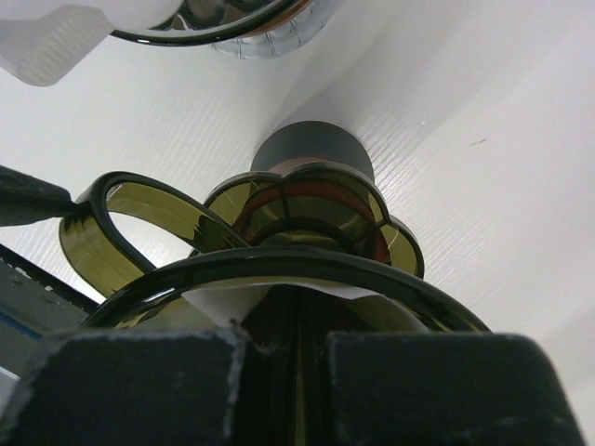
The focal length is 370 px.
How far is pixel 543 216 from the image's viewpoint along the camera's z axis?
10.73 inches

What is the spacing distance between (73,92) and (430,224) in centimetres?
27.9

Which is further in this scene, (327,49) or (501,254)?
(501,254)

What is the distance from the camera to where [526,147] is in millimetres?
253

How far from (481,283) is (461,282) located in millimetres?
16

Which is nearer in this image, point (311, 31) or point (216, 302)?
point (216, 302)

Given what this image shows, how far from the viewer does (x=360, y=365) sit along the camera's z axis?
0.032 metres

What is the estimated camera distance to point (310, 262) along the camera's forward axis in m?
0.080

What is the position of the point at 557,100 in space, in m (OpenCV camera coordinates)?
(0.171, -0.084, 0.240)

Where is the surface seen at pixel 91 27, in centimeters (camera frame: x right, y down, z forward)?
(-4.3, -4.1, 7.4)

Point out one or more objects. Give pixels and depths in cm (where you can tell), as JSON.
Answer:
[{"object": "coffee filter", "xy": [224, 298], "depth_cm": 8.3}, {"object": "dripper", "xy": [279, 264], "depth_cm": 8.0}, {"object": "glass vessel", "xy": [265, 45]}]

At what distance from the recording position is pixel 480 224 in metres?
0.278

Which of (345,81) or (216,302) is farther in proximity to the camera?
(345,81)

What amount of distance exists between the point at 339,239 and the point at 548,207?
8.50 inches

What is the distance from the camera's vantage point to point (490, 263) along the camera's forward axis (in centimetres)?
29.1

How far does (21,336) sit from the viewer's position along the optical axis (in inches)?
13.58

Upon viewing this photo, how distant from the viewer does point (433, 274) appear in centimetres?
29.7
